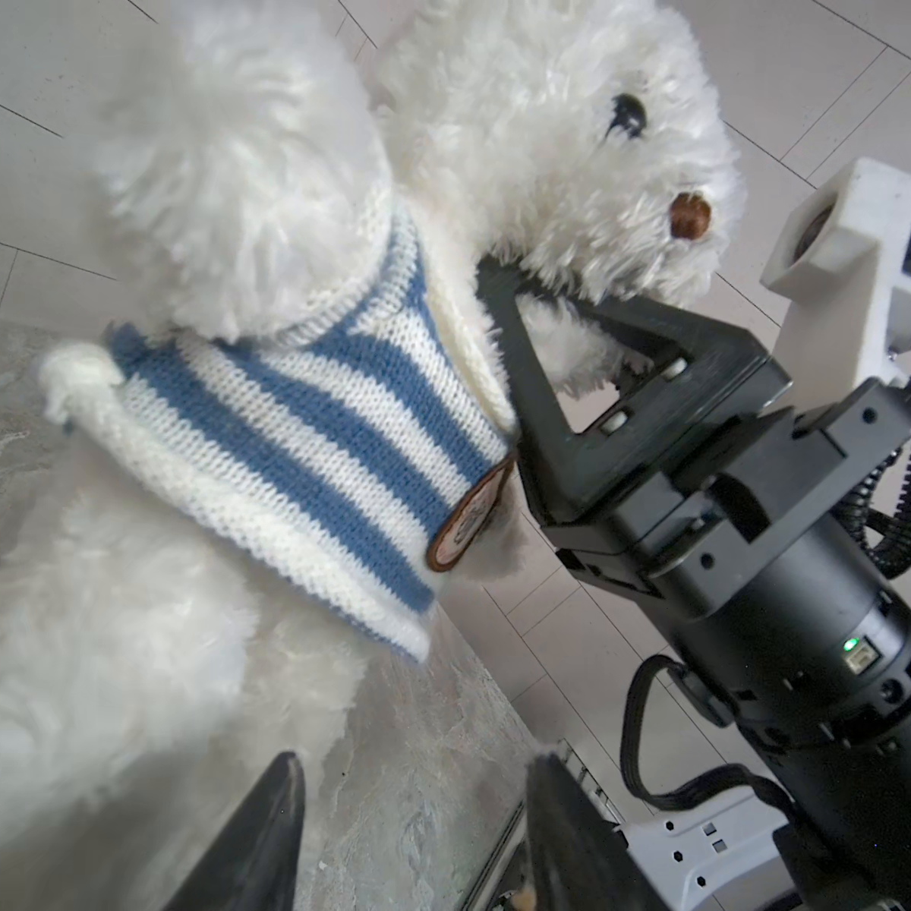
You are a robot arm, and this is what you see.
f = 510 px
From the end effector fingertips to the brown badge it is 7.1 cm.
